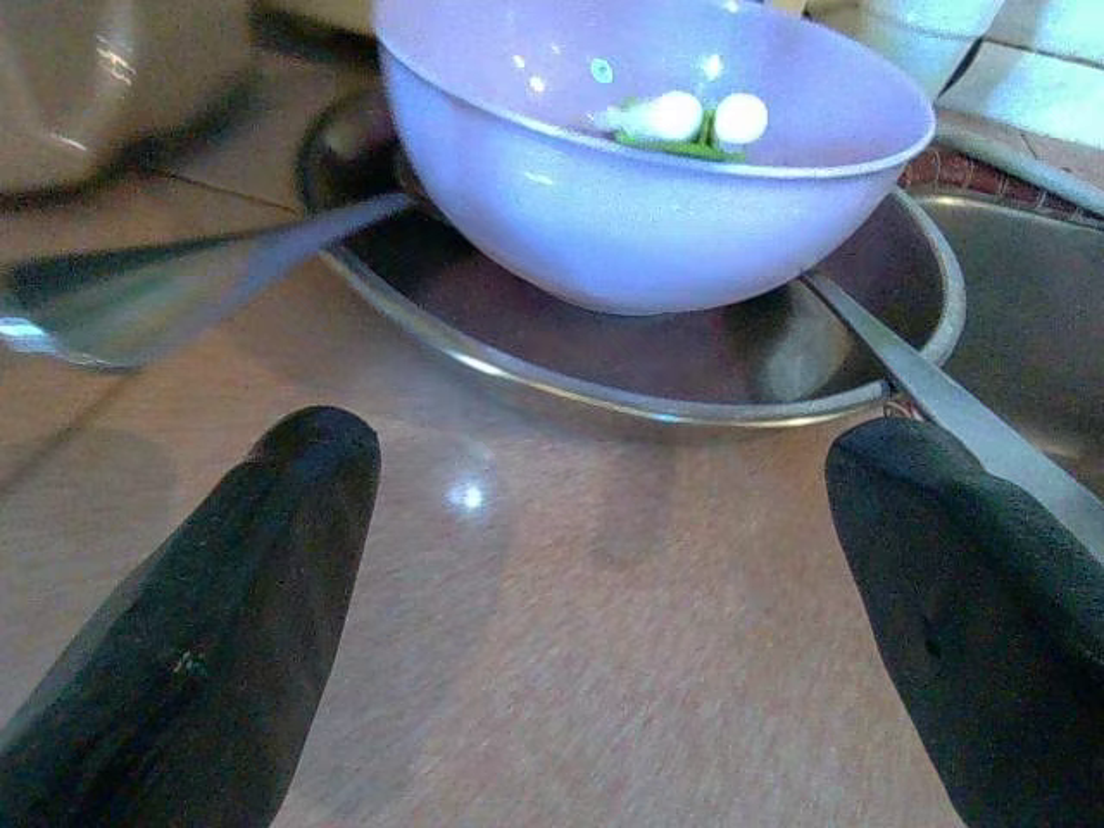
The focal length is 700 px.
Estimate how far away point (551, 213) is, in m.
0.137
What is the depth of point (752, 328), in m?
0.207
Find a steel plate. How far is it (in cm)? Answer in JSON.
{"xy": [690, 370], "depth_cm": 19.1}
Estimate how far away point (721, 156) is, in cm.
20.1
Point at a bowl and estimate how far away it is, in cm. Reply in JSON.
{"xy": [656, 192], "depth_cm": 12.7}
